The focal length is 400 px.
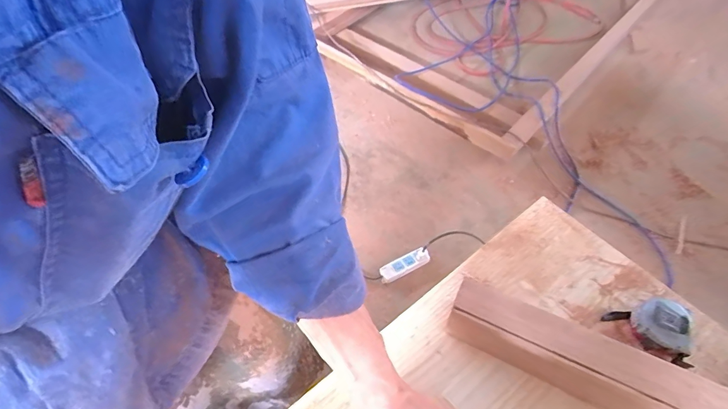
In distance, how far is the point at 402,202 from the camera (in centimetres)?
148.6

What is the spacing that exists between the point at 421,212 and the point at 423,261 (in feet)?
0.721

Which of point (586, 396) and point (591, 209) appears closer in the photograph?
point (586, 396)

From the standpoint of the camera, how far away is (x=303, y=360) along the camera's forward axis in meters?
0.539

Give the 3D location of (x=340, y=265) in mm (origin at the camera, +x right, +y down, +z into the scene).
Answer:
(-18, 47, 304)

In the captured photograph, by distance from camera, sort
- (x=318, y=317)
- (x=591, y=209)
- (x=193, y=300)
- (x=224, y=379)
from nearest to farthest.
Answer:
(x=318, y=317) < (x=193, y=300) < (x=224, y=379) < (x=591, y=209)

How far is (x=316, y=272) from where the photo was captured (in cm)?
29.1

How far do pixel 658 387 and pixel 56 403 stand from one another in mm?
513

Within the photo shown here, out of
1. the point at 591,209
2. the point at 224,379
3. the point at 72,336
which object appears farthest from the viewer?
the point at 591,209

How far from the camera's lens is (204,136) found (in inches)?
6.86

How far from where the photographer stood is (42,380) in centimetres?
22.7

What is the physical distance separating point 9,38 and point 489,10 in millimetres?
2006

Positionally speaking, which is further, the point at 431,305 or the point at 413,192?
the point at 413,192

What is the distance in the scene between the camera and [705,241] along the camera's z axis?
1450 mm

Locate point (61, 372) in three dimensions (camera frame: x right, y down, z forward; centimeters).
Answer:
(-17.9, 9.9, 23.6)

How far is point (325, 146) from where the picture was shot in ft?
0.946

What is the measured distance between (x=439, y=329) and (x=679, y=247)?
1.287 m

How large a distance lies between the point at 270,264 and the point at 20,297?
139 mm

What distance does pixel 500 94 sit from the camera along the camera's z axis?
1.710m

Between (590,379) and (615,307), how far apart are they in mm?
150

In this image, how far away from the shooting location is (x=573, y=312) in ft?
1.727

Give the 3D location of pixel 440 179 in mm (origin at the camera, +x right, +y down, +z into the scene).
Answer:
(303, -98, 1570)
